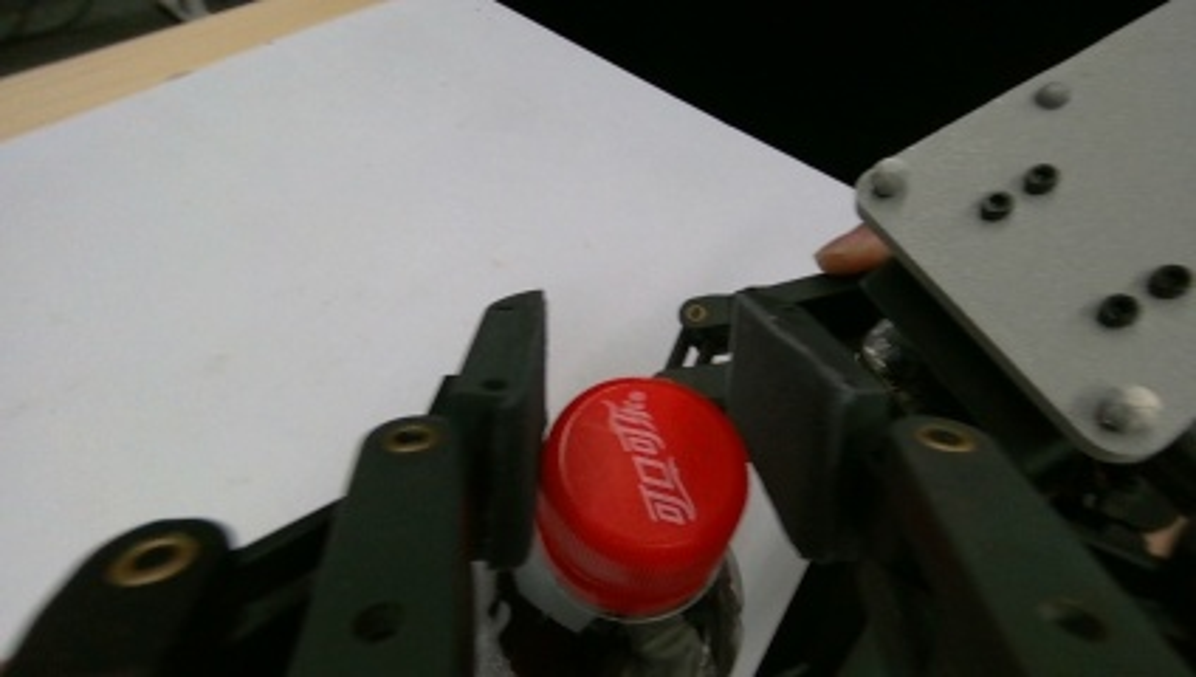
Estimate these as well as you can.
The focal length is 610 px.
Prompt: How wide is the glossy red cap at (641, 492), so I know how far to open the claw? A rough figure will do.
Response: About 3 centimeters.

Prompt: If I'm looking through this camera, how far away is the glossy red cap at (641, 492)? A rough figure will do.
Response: It's 9 centimeters away.

